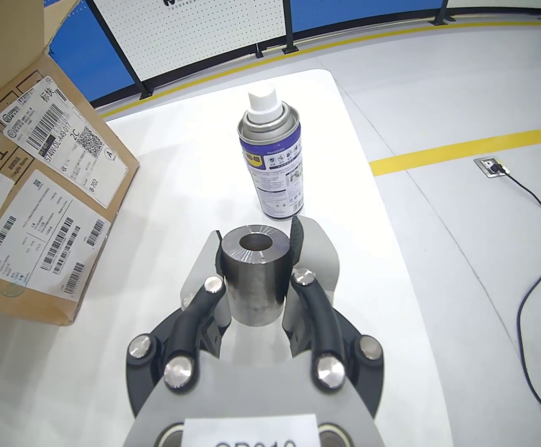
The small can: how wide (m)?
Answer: about 0.043 m
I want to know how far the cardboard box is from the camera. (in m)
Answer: about 0.202 m
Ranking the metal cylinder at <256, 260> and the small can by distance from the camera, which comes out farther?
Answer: the small can
